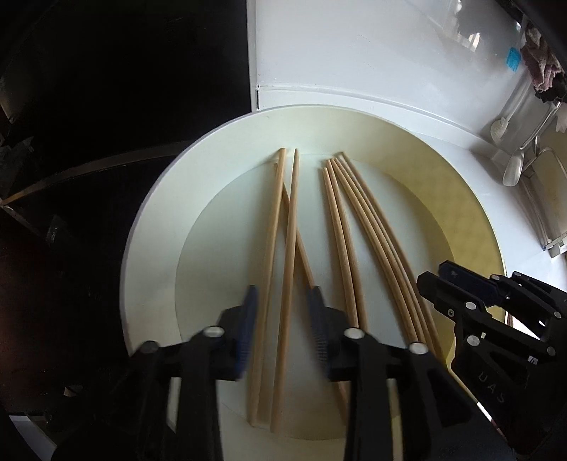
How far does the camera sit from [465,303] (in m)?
0.085

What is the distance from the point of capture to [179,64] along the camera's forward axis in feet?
0.471

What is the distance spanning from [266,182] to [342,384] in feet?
0.595

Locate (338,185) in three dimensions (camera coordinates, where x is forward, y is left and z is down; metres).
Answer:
(0.199, -0.053, -0.049)

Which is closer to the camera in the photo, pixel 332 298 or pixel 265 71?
pixel 332 298

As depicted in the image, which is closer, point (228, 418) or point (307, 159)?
point (228, 418)

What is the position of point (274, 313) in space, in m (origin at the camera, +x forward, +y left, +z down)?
(0.151, 0.006, 0.055)

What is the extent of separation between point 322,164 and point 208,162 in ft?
0.363

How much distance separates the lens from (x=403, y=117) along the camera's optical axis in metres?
0.277

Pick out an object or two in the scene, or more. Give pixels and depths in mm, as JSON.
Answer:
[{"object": "plate", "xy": [149, 248], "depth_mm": 126}]

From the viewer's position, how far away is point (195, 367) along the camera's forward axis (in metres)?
0.058

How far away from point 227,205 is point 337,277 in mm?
111

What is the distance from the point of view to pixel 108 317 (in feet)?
0.504

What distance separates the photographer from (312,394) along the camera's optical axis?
12.6 centimetres

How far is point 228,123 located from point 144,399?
6.97 inches

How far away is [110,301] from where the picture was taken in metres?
0.162

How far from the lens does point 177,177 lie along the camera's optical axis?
140 millimetres

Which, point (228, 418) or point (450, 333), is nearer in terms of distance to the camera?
point (228, 418)
